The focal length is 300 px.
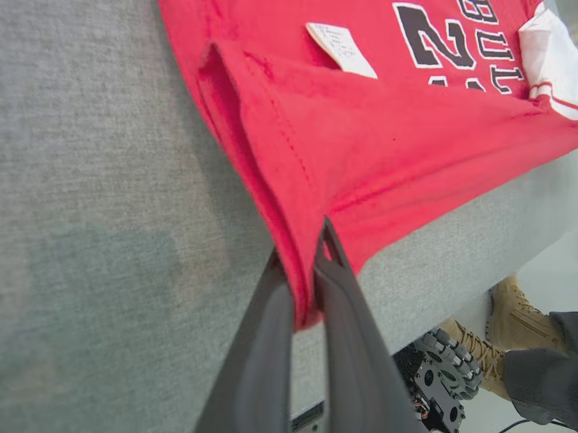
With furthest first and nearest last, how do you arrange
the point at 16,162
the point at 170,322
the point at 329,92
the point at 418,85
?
the point at 418,85 > the point at 329,92 > the point at 170,322 > the point at 16,162

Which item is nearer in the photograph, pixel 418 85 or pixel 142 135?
pixel 142 135

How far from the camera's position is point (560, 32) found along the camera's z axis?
0.268m

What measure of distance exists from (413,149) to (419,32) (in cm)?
8.9

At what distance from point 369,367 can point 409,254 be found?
0.447 ft

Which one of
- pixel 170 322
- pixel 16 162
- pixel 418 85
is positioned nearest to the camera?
pixel 16 162

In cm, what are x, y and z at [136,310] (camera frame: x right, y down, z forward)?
(-5.3, 3.3, 10.5)

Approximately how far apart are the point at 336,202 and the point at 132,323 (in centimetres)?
9.5

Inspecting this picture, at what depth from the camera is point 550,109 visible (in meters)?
0.253

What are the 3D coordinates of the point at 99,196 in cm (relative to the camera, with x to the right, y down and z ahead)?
(-6.2, -0.7, 9.7)

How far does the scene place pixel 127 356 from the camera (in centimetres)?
10.5

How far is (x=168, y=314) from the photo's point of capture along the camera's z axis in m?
0.111

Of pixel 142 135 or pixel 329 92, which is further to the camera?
pixel 329 92

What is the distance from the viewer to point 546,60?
0.252 metres

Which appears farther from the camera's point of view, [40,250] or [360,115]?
[360,115]

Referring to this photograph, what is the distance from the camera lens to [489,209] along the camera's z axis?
232 millimetres

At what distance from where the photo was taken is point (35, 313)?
0.297 ft

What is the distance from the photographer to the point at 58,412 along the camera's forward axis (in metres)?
0.096

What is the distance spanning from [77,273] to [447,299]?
22.6cm

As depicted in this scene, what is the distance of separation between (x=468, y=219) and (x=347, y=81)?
0.486ft

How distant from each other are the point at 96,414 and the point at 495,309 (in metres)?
1.073

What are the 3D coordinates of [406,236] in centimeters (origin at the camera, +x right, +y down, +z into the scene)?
(7.2, 1.2, 17.7)

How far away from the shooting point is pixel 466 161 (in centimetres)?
19.5
